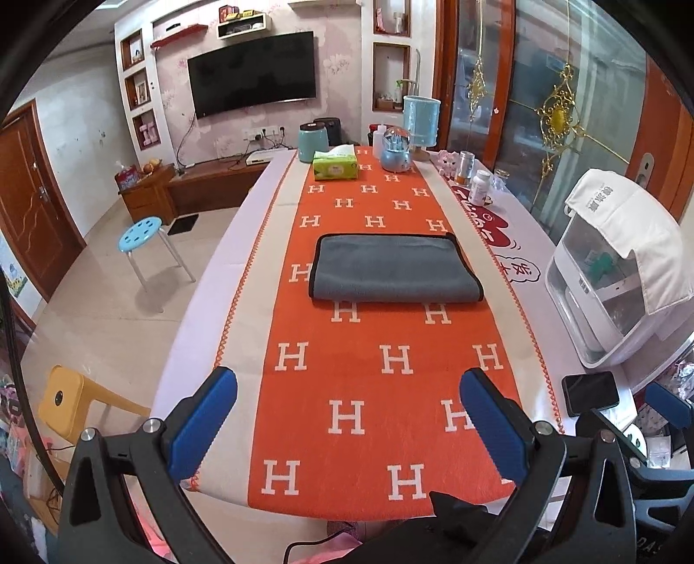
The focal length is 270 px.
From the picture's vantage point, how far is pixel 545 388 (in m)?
0.315

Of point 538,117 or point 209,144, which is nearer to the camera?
point 538,117

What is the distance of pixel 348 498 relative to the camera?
242 millimetres

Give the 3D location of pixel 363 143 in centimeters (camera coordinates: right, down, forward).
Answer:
(15.9, -133.7, 210.3)

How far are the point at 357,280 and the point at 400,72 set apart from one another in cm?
215.0

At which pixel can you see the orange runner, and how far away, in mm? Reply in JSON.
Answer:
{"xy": [373, 368], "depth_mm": 360}

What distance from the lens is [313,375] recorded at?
35.5cm

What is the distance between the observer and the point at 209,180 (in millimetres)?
1919

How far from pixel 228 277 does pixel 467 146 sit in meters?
1.401

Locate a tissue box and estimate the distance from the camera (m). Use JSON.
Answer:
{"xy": [335, 167], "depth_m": 0.732}

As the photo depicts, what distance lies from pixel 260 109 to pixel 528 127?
2.087 metres

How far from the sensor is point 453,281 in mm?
439

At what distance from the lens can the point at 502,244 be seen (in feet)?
1.838

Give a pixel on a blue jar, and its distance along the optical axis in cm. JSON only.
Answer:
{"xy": [421, 121], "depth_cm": 77.4}

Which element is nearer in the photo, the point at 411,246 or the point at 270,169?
the point at 411,246

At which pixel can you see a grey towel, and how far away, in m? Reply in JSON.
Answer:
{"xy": [397, 269], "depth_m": 0.478}

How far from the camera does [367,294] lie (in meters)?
0.428

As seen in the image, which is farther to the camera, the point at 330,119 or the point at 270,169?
the point at 330,119

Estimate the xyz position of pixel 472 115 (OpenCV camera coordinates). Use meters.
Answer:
(0.661, -0.926, 1.042)

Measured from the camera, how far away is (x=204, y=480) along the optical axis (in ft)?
0.798

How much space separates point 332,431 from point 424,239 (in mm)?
416
